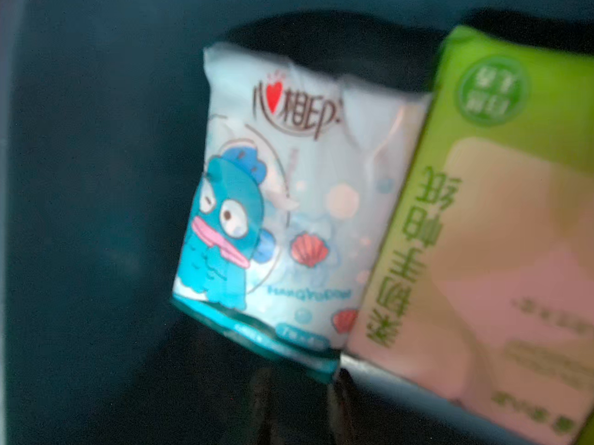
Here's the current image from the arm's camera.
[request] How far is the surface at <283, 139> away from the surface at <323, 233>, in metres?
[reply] As the crow flies, the surface at <283, 139> to the surface at <323, 233> is 0.022 m.
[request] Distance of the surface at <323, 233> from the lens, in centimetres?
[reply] The surface at <323, 233> is at a depth of 7.2 cm.
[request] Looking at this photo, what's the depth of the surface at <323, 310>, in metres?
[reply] The estimated depth of the surface at <323, 310> from the camera is 0.077 m.
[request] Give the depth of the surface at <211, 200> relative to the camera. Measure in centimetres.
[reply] The distance from the camera to the surface at <211, 200> is 7.9 cm.
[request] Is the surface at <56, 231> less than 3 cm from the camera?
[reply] no
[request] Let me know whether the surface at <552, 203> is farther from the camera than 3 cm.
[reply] yes
